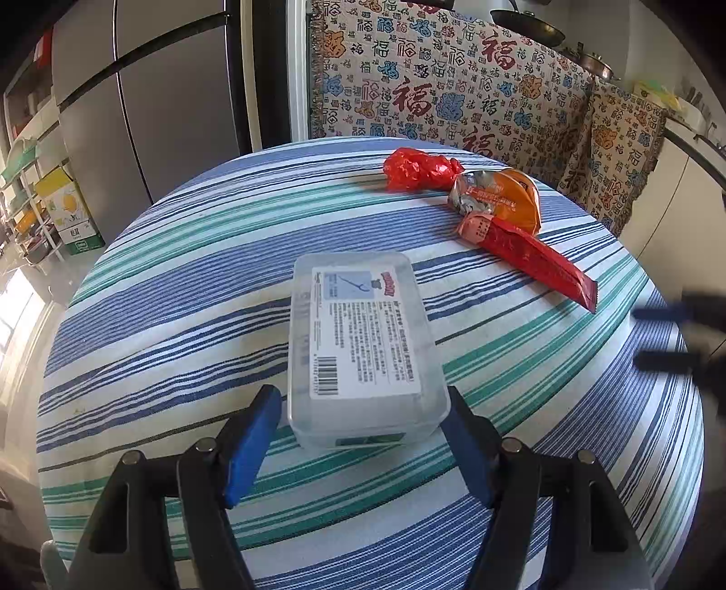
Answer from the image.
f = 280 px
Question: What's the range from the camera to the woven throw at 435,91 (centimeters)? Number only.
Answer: 59.5

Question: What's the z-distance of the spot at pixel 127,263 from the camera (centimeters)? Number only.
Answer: 18.0

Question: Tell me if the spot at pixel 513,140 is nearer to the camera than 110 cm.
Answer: yes

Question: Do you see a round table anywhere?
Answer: yes

